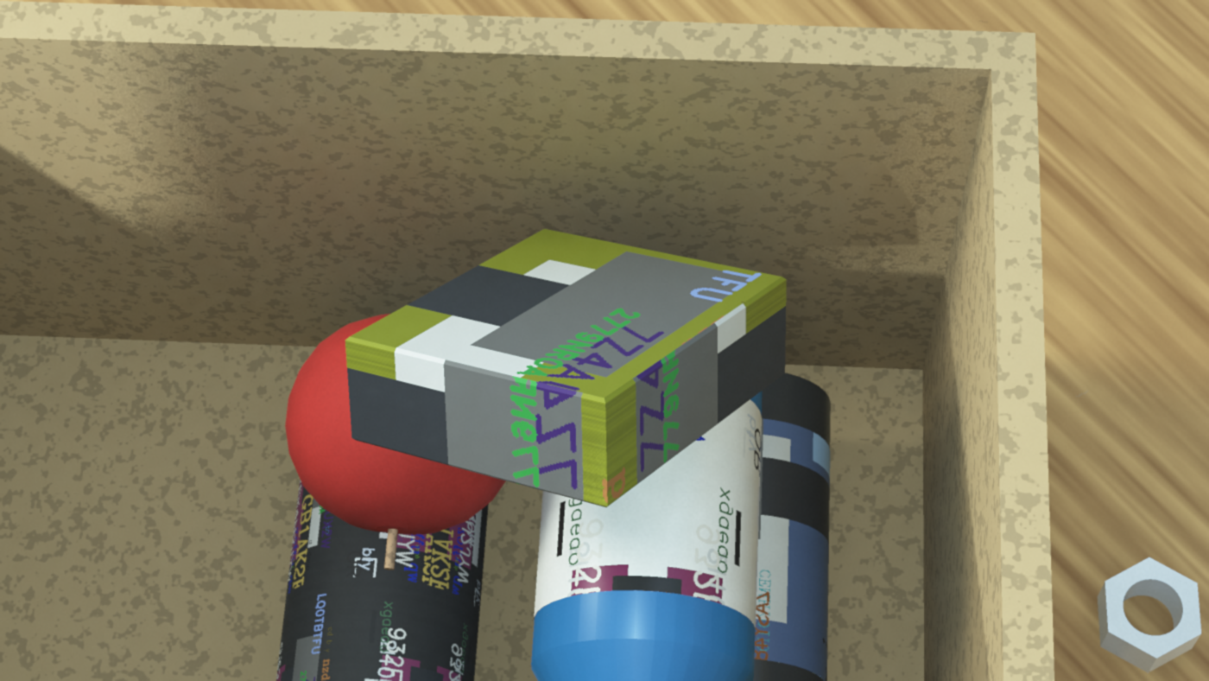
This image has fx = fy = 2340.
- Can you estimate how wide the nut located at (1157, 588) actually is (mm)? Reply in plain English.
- About 29 mm across.
